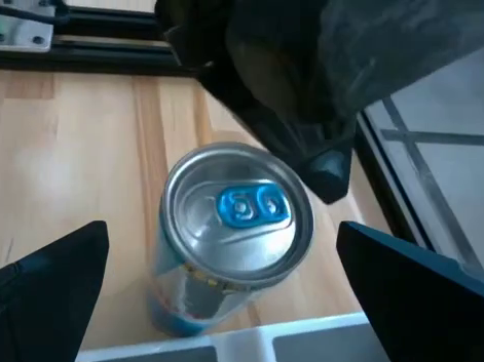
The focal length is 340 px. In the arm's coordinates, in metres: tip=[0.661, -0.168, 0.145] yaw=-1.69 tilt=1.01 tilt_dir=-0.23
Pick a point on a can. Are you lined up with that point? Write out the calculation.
Can: pixel (234, 234)
Going straight down, the gripper lands at: (232, 239)
Gap right in the picture ≈ 0.000 m
Gap up in the picture ≈ 0.000 m
Picture right, in the arm's axes = (cos(yaw), sin(yaw)) = (cos(-1.69), sin(-1.69)) = (-0.119, -0.993)
Picture up, in the arm's axes = (-sin(yaw), cos(yaw)) = (0.993, -0.119)
Move = gap right * picture right + gap up * picture up = 0.000 * (-0.119, -0.993) + 0.000 * (0.993, -0.119) = (0.000, 0.000) m
New position = tip + move = (0.661, -0.168) + (0.000, 0.000) = (0.661, -0.168) m
Distance to move = sqrt(0.000^2 + 0.000^2) = 0.000 m
Lined up (within 0.02 m)? 0.000 < 0.02, so yes
